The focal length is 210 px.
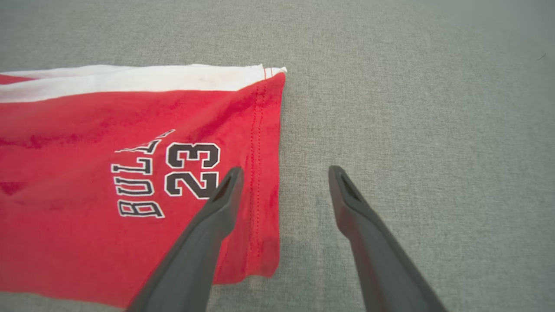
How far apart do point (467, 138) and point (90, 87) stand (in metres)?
0.302

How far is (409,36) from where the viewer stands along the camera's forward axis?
0.227 m

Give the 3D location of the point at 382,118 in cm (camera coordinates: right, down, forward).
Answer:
(9.0, -3.1, 18.1)

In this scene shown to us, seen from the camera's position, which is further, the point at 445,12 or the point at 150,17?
the point at 445,12

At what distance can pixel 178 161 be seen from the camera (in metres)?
0.130

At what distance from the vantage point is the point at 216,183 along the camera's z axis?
0.135 meters

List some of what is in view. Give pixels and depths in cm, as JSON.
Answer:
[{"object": "shorts", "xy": [86, 173], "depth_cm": 12.4}]

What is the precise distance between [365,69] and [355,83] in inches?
0.87

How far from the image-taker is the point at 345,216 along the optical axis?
84 millimetres

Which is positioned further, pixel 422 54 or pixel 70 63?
pixel 422 54

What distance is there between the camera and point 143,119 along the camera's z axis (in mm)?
146

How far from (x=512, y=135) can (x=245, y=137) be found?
0.245 metres

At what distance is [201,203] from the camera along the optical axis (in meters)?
0.132

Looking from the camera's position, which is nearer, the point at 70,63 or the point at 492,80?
the point at 70,63

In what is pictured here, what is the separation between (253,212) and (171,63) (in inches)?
5.91

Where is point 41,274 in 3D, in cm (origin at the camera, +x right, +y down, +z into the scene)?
(-13.5, 6.9, 11.4)

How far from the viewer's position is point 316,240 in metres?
0.143

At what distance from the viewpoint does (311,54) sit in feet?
0.665
